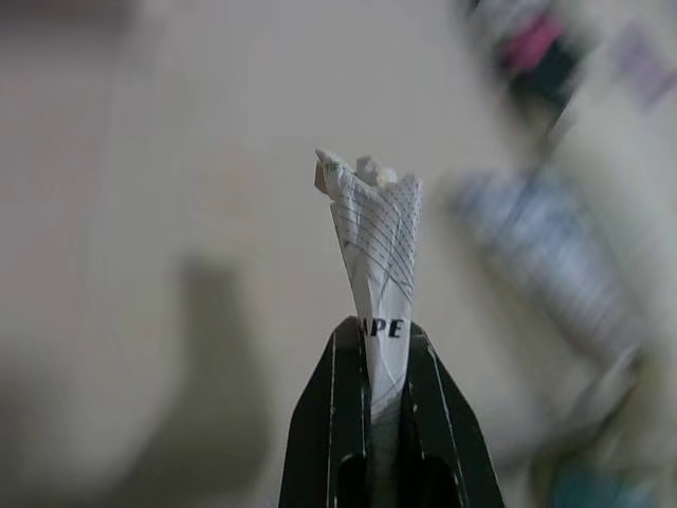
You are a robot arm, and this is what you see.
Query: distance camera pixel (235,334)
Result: 15.3 centimeters.
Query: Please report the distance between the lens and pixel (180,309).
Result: 14.8 centimeters.
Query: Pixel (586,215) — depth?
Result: 28.9 centimeters.
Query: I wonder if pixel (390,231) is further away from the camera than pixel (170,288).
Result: No.
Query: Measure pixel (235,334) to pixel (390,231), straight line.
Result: 8.9 centimeters.
